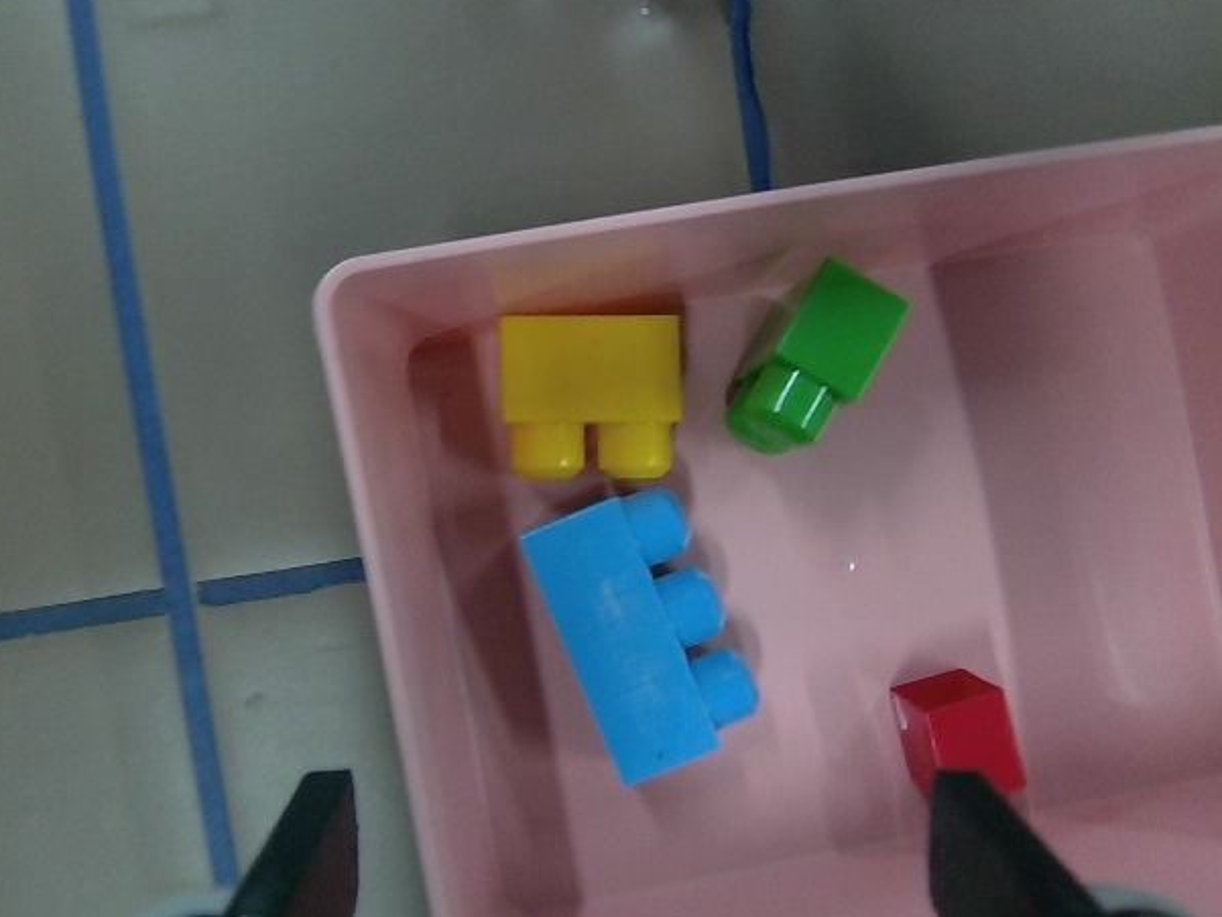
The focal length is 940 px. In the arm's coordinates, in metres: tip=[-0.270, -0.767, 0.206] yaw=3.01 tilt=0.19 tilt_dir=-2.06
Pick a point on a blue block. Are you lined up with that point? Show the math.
Blue block: pixel (627, 623)
Going straight down, the gripper lands at: (585, 643)
Offset right in the image: about 0.015 m
Offset up in the image: about 0.007 m
Image right, in the arm's axes = (cos(yaw), sin(yaw)) = (cos(3.01), sin(3.01)) = (-0.991, 0.131)
Image up, in the arm's axes = (-sin(yaw), cos(yaw)) = (-0.131, -0.991)
Move = offset right * image right + offset up * image up = 0.015 * (-0.991, 0.131) + 0.007 * (-0.131, -0.991) = (-0.016, -0.005) m
New position = tip + move = (-0.270, -0.767) + (-0.016, -0.005) = (-0.286, -0.772) m
Distance to move = sqrt((-0.016)^2 + (-0.005)^2) = 0.017 m
Lined up (within 0.02 m)? 0.017 < 0.02, so yes
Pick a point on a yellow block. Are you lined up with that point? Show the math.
Yellow block: pixel (604, 371)
Going straight down, the gripper lands at: (585, 643)
Offset right in the image: about 0.009 m
Offset up in the image: about 0.095 m
Image right, in the arm's axes = (cos(yaw), sin(yaw)) = (cos(3.01), sin(3.01)) = (-0.991, 0.131)
Image up, in the arm's axes = (-sin(yaw), cos(yaw)) = (-0.131, -0.991)
Move = offset right * image right + offset up * image up = 0.009 * (-0.991, 0.131) + 0.095 * (-0.131, -0.991) = (-0.021, -0.093) m
New position = tip + move = (-0.270, -0.767) + (-0.021, -0.093) = (-0.291, -0.860) m
Distance to move = sqrt((-0.021)^2 + (-0.093)^2) = 0.095 m
Lined up (within 0.02 m)? 0.095 >= 0.02, so no
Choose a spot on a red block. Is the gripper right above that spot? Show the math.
Red block: pixel (952, 716)
Going straight down, the gripper lands at: (585, 643)
Offset right in the image: about 0.130 m
Offset up in the image: about -0.029 m
Image right, in the arm's axes = (cos(yaw), sin(yaw)) = (cos(3.01), sin(3.01)) = (-0.991, 0.131)
Image up, in the arm's axes = (-sin(yaw), cos(yaw)) = (-0.131, -0.991)
Move = offset right * image right + offset up * image up = 0.130 * (-0.991, 0.131) + (-0.029) * (-0.131, -0.991) = (-0.125, 0.046) m
New position = tip + move = (-0.270, -0.767) + (-0.125, 0.046) = (-0.395, -0.721) m
Distance to move = sqrt((-0.125)^2 + 0.046^2) = 0.133 m
Lined up (within 0.02 m)? 0.133 >= 0.02, so no
